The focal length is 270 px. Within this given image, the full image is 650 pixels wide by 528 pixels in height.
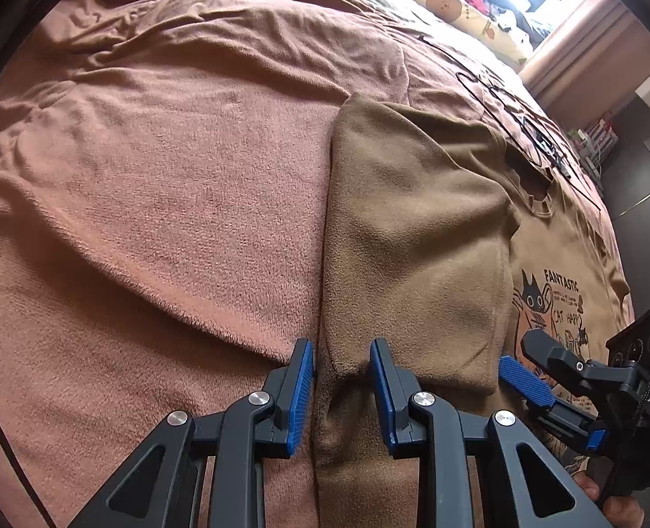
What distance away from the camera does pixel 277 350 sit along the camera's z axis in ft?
0.371

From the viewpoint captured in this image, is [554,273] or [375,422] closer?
[375,422]

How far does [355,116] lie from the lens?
193 millimetres

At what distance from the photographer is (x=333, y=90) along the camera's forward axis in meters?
0.217

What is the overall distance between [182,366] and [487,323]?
0.559 ft

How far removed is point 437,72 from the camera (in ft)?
0.931

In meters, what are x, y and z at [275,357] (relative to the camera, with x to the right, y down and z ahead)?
(-0.022, 0.040, 0.111)

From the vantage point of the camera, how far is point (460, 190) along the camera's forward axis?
0.624 feet

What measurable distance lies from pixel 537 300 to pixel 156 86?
0.385m

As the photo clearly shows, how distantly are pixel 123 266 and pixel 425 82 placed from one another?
348 millimetres

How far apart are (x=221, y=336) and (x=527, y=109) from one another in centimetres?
79.4

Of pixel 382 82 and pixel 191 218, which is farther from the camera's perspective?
pixel 382 82

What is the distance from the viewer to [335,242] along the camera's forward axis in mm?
143

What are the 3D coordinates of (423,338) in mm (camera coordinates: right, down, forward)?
(51, 38, 132)

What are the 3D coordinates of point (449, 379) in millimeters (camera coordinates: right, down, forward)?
(67, 62, 127)

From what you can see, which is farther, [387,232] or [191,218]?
[387,232]

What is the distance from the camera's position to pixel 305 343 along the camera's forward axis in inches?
4.37

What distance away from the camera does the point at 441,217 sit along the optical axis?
6.57 inches

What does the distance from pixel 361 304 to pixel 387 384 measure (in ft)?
0.164

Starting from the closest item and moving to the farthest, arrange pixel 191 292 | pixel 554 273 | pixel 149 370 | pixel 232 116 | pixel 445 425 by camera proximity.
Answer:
1. pixel 445 425
2. pixel 149 370
3. pixel 191 292
4. pixel 232 116
5. pixel 554 273

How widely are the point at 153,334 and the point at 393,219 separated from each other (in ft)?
0.465

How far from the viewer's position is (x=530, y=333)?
0.542 ft

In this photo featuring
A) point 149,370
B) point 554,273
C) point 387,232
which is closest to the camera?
point 149,370
